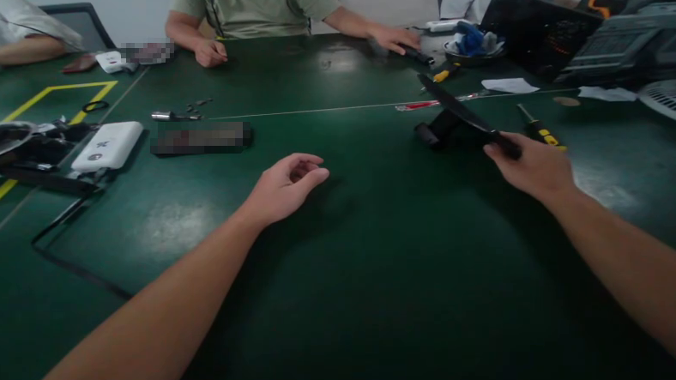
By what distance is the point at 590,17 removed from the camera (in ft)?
1.618

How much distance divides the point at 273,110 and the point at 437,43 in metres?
0.702

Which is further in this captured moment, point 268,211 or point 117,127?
point 117,127

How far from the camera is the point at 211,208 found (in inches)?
15.80

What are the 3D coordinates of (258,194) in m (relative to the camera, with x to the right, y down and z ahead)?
(-0.098, 0.005, 0.332)

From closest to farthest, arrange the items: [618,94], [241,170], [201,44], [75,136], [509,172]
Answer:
[509,172]
[241,170]
[75,136]
[618,94]
[201,44]

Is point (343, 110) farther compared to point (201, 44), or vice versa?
point (201, 44)

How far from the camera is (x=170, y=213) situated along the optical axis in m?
0.396

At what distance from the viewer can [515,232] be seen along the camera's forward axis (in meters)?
0.371

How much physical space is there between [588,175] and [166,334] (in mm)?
608

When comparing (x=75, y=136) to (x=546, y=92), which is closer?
(x=75, y=136)

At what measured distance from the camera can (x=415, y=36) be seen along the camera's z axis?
0.712 m

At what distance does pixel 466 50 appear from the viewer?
643mm

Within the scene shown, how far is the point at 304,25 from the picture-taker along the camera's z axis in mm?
953

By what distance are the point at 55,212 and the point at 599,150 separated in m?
0.888

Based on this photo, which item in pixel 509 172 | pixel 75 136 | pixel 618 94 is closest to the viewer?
pixel 509 172

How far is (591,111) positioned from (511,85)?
0.173 m

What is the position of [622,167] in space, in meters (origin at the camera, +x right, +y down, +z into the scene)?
(0.463, -0.052, 0.448)

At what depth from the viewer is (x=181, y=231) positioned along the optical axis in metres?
0.380

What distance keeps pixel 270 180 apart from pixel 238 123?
296 mm

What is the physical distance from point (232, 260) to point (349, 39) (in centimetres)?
100.1

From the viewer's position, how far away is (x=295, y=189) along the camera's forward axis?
0.336m

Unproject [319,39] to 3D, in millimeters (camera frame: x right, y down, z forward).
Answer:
(-68, -743, 875)
